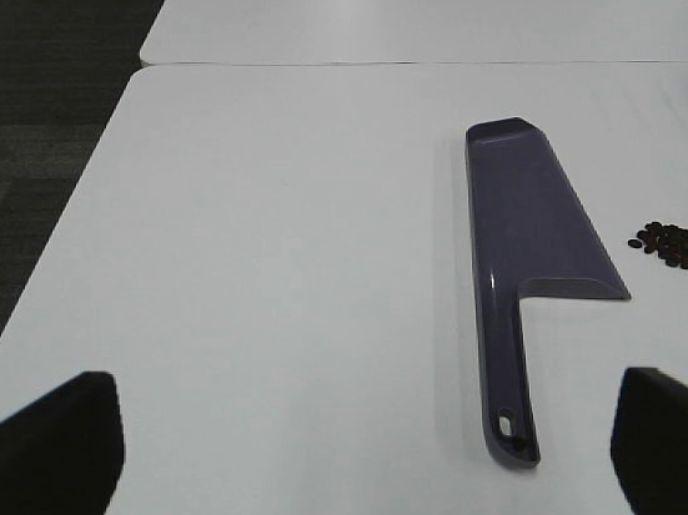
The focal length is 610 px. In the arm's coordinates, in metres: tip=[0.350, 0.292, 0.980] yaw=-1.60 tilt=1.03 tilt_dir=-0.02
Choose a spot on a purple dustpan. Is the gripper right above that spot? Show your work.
Purple dustpan: pixel (533, 215)
Spot straight below the gripper: below the picture
Error right in the picture ≈ 0.137 m
Error up in the picture ≈ 0.287 m
Picture right, in the arm's axes = (cos(yaw), sin(yaw)) = (cos(-1.60), sin(-1.60)) = (-0.029, -1.000)
Picture up, in the arm's axes = (-sin(yaw), cos(yaw)) = (1.000, -0.029)
Move = error right × picture right + error up × picture up = 0.137 × (-0.029, -1.000) + 0.287 × (1.000, -0.029) = (0.283, -0.145) m
Target = tip + move = (0.350, 0.292) + (0.283, -0.145) = (0.633, 0.147) m
Length of the move = √(0.283² + (-0.145)²) = 0.318 m
Lined up (within 0.02 m)? 0.318 ≥ 0.02, so no
